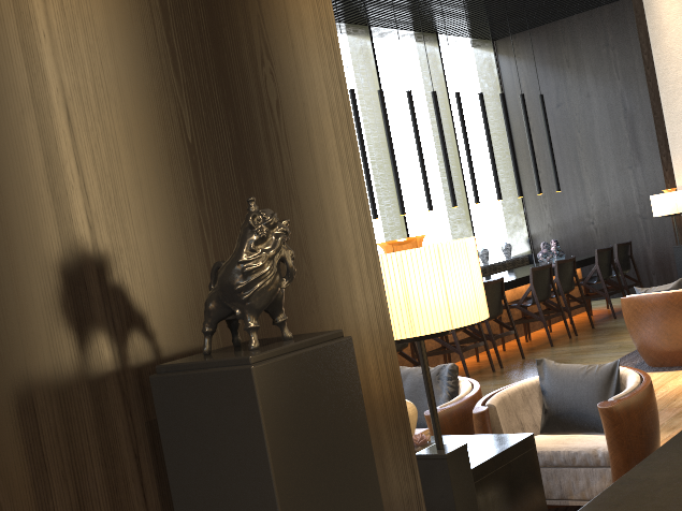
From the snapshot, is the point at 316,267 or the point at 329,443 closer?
the point at 329,443

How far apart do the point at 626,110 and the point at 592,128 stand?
0.54 meters

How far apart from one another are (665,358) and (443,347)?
2288 mm

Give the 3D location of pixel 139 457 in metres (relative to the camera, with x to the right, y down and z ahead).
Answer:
(-0.33, 0.33, 1.57)

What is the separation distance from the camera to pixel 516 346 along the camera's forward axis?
10.1 m

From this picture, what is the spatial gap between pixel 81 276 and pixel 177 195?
0.85ft

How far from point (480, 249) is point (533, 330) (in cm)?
224

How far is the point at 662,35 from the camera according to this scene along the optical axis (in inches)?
365

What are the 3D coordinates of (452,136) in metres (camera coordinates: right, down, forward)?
(1.49, -1.58, 12.60)

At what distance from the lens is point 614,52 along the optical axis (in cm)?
1266

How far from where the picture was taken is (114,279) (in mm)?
1586

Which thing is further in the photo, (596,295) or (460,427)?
(596,295)

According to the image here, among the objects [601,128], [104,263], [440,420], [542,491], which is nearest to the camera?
[104,263]

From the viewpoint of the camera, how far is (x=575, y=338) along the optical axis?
32.2 ft

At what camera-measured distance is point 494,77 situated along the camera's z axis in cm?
1379

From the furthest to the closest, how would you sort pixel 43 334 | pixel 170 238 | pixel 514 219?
pixel 514 219, pixel 170 238, pixel 43 334

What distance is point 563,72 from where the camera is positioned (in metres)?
13.2

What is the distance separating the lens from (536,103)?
13.5 metres

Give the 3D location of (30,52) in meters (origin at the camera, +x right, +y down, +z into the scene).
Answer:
(-0.49, -0.32, 1.52)

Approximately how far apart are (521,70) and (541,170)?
1458 millimetres

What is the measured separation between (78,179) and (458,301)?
41.1 inches

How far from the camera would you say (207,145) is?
5.87 feet

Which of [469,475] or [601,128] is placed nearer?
[469,475]
